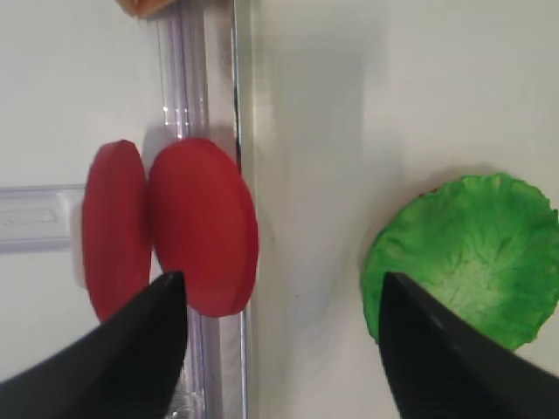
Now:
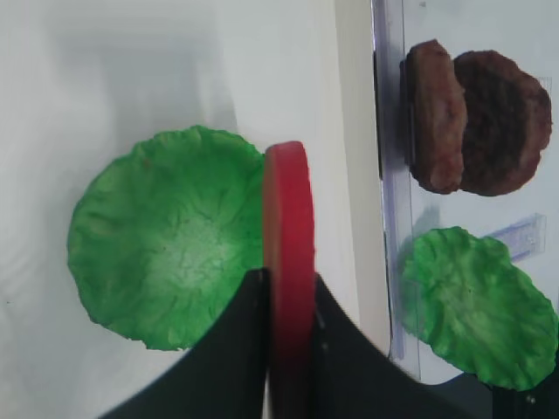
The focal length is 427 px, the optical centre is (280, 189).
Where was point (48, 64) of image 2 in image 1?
[378, 100]
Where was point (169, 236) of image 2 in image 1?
[448, 272]
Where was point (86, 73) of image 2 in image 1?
[405, 111]
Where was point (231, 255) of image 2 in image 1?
[495, 303]
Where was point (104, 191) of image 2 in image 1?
[406, 221]
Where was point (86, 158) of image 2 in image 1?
[385, 185]
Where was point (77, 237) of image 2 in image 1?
[375, 257]
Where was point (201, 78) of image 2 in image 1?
[503, 126]
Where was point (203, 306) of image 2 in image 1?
hidden
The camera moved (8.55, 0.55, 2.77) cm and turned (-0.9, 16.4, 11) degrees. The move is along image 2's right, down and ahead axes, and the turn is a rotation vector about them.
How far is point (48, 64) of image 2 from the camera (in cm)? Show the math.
In image 1: (378, 100)
Lens distortion: small
Without the rotation = (378, 100) rotated by (0.9, -16.4, -11) degrees = (236, 89)
Parallax in x = 236 - 48 = 188 px
Pixels from centre = 236 - 280 = -44 px
Depth = (focal length * move right - pixels from centre * move ahead) / parallax = (427 * 8.55 - (-44) * 2.77) / 188 = (3650.85 - (-121.88)) / 188 = 3772.73 / 188 = 20.1 cm
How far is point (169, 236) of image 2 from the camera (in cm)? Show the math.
In image 1: (448, 272)
Lens distortion: small
Without the rotation = (448, 272) rotated by (0.9, -16.4, -11) degrees = (329, 240)
Parallax in x = 329 - 169 = 160 px
Pixels from centre = 329 - 280 = 49 px
Depth = (focal length * move right - pixels from centre * move ahead) / parallax = (427 * 8.55 - 49 * 2.77) / 160 = (3650.85 - 135.73) / 160 = 3515.12 / 160 = 22.0 cm
